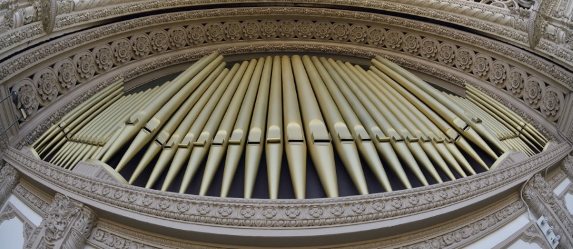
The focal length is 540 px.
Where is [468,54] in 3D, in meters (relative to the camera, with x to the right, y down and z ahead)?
(2.23, -0.86, 6.61)

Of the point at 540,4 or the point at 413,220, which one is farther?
the point at 540,4

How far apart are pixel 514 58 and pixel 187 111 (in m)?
3.62

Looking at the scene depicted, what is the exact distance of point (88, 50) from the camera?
5.94 metres

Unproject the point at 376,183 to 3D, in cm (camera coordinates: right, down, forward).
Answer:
(74, 48, 442)

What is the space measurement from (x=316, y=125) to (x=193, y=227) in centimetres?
156

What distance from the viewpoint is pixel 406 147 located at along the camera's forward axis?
468 cm

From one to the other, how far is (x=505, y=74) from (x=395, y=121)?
1.86 metres

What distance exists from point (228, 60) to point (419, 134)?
3.28m

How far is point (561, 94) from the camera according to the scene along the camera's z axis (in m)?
5.36

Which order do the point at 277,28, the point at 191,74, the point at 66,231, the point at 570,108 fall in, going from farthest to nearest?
the point at 277,28, the point at 191,74, the point at 570,108, the point at 66,231

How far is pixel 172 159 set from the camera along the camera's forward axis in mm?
4555

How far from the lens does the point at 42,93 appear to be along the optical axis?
521cm

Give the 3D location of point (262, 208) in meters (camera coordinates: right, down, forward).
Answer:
(-0.17, 0.59, 3.82)

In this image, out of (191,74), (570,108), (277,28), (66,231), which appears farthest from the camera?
(277,28)

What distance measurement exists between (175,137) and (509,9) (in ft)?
13.7

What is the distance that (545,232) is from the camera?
12.8 feet

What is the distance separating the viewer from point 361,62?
7359mm

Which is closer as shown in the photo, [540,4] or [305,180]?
[305,180]

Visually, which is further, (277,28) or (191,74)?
(277,28)

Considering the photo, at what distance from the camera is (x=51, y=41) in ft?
17.6

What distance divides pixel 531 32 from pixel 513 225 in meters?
2.56

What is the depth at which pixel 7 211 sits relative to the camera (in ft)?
13.8
